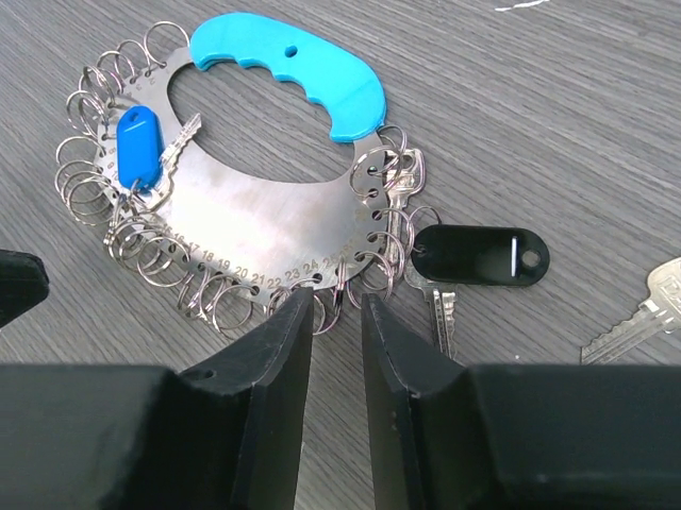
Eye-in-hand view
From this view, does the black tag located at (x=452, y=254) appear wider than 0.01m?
yes

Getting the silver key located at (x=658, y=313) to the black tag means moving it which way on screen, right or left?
left

